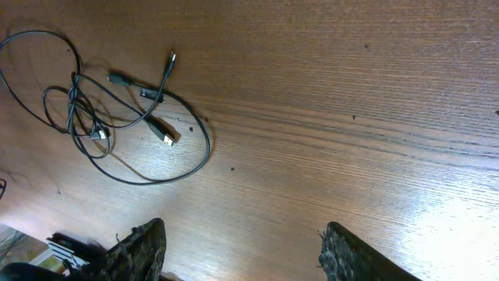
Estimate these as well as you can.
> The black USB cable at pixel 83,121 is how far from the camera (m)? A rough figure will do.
0.38 m
